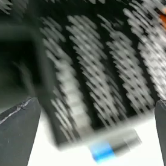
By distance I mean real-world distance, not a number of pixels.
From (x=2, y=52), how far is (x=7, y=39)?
28 millimetres

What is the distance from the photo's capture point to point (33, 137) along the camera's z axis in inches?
5.79

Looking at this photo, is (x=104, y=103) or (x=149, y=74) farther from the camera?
(x=149, y=74)

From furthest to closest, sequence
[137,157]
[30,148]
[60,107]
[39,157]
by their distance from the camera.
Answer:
[137,157], [60,107], [39,157], [30,148]

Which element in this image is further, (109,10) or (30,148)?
(109,10)

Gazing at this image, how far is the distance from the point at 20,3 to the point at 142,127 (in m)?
0.331

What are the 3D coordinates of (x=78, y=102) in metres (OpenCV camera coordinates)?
(-0.008, 0.037, 0.446)

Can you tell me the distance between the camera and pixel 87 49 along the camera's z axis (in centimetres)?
50.1

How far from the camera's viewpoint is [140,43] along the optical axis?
0.546 metres

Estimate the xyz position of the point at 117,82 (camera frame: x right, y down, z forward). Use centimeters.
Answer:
(7.5, -0.1, 50.2)

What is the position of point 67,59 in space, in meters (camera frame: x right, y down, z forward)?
(-0.030, -0.046, 0.470)

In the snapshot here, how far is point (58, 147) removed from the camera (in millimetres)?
406

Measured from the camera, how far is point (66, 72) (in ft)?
1.507

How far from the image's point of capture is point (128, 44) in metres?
0.546

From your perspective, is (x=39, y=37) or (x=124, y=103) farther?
(x=124, y=103)

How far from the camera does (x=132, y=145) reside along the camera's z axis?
467mm

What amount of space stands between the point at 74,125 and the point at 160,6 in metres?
0.285

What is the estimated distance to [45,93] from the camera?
30.8 centimetres

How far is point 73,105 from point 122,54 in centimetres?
17.8

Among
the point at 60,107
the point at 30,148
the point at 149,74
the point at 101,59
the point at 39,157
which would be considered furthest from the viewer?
the point at 149,74

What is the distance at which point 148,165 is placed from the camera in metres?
0.466

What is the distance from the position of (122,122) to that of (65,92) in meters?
0.131
